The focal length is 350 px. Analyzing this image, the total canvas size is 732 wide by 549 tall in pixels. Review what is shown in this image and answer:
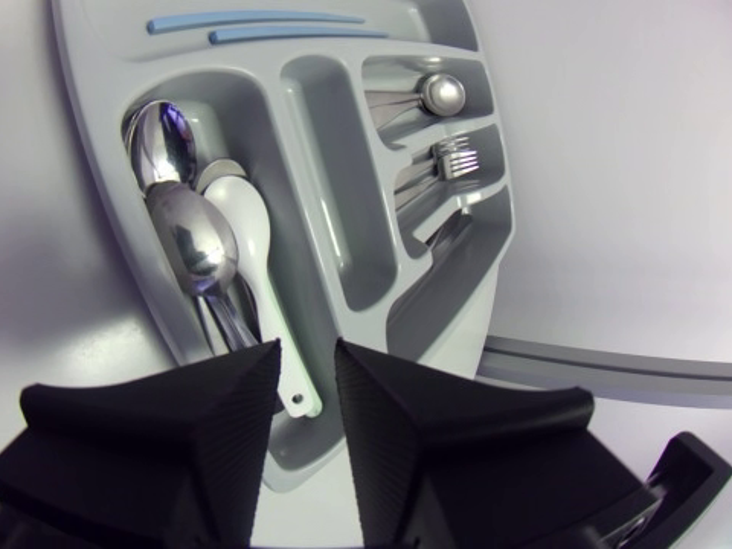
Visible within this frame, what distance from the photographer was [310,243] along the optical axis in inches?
5.87

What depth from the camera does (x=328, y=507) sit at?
0.786 feet

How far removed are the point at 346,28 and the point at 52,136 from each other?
208mm

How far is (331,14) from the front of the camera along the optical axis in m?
0.192

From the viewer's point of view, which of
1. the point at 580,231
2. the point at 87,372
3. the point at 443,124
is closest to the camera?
the point at 87,372

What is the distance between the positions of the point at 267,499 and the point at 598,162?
0.655m

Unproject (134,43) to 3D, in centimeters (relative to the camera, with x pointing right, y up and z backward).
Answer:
(-9.4, 9.9, -9.8)

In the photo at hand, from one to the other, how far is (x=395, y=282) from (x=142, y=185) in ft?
0.446

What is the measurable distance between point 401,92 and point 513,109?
0.382 metres

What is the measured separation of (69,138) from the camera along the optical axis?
0.087 metres

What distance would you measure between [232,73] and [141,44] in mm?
52

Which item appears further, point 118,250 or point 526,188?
point 526,188

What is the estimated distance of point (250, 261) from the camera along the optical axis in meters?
0.145

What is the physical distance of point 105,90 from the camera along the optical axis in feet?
0.241

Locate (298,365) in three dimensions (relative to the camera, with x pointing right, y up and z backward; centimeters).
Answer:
(-3.5, -4.8, -17.6)

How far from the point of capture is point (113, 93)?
0.248 feet

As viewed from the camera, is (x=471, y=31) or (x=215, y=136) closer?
(x=215, y=136)

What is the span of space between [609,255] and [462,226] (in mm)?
416

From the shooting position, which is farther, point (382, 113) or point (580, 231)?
point (580, 231)

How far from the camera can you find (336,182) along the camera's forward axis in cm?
18.2

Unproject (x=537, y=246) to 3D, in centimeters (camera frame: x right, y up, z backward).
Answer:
(35.1, 5.2, -64.4)

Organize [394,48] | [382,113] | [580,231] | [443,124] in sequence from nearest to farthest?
[394,48], [382,113], [443,124], [580,231]

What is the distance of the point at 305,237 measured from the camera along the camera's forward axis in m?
0.148
